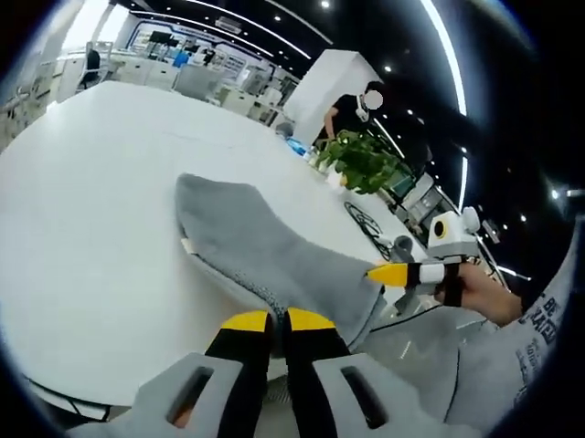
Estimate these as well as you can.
Prompt: What's the camera depth reading for the surface at (297, 63) in mm?
Response: 4374 mm

Prompt: which one is more distant the surface at (155, 218) or the surface at (298, 103)
Response: The surface at (298, 103)

Prompt: Using depth, how far is the surface at (325, 180) from the surface at (297, 63) in mm?
Response: 5736 mm

Prompt: Is the surface at (325, 180) out past 400 mm from the camera?
Response: Yes

Prompt: Which would the camera see as farther away: the surface at (194, 233) or the surface at (234, 226)?
Response: The surface at (234, 226)

Prompt: For this image, determine the depth of the surface at (340, 247). In mm, please.
Response: 498 mm

Prompt: dist the surface at (298, 103) to the surface at (194, 233) in mm?
Response: 3764 mm

